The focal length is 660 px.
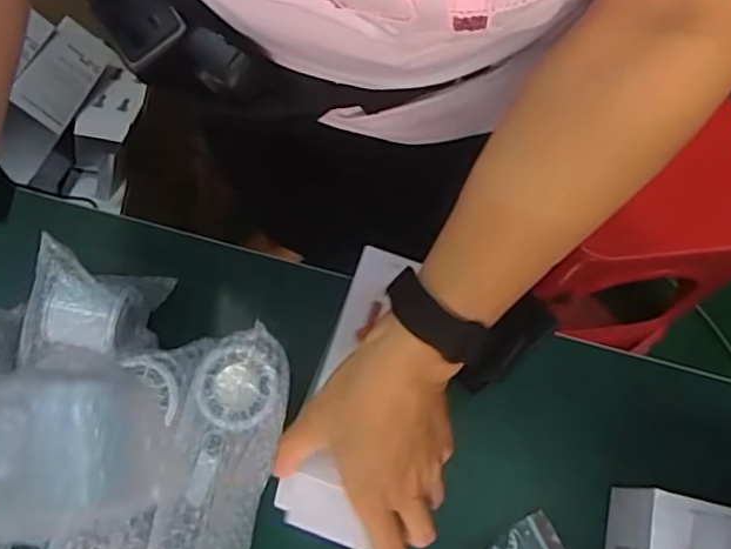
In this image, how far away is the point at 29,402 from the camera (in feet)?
0.870

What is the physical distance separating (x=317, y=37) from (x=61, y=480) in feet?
0.787

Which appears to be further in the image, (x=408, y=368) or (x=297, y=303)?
(x=297, y=303)

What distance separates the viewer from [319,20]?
0.313m

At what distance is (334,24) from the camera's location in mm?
308

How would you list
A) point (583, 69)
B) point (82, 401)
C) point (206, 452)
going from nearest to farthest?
point (82, 401) < point (583, 69) < point (206, 452)

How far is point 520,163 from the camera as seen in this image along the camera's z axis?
1.131 feet

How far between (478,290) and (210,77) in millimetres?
194

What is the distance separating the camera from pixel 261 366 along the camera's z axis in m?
0.446

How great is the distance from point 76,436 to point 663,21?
12.08 inches

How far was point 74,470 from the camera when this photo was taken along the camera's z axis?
26.8cm

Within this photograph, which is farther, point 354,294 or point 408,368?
point 354,294

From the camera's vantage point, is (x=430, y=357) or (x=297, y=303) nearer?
(x=430, y=357)

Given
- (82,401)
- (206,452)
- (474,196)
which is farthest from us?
(206,452)

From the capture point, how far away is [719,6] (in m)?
0.273

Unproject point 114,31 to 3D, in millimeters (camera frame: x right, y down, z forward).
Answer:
(-152, -147, 379)

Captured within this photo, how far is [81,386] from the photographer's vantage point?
0.281 m

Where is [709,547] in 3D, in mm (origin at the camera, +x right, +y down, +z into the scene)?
(207, 164, 421)

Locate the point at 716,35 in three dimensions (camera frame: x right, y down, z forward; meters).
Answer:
(0.147, -0.101, 0.283)

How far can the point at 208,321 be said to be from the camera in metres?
0.580

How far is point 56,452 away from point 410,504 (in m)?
0.212

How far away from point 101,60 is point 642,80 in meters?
0.694

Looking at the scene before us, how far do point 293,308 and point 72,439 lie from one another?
0.369 metres
